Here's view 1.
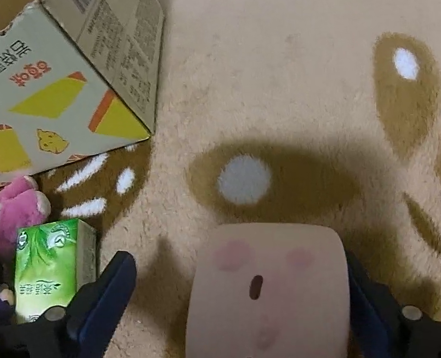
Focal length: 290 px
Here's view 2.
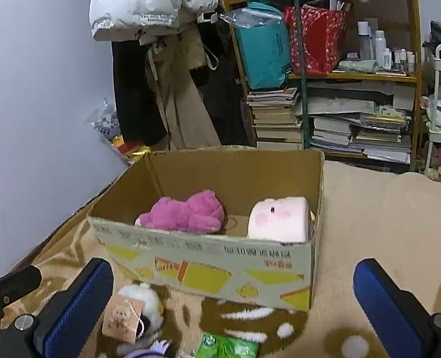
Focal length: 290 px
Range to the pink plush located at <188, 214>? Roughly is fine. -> About 14 inches
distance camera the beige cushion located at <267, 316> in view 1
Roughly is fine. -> About 3 inches
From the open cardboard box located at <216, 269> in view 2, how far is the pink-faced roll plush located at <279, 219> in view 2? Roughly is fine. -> About 3 inches
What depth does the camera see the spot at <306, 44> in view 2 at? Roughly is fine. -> About 35 inches
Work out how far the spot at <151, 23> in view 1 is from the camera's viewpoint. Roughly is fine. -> About 8 inches
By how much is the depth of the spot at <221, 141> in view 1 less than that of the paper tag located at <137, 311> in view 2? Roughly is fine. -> 4 inches
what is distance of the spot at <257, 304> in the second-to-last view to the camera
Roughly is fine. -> About 3 inches
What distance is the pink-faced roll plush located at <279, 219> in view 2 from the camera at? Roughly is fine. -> About 9 inches
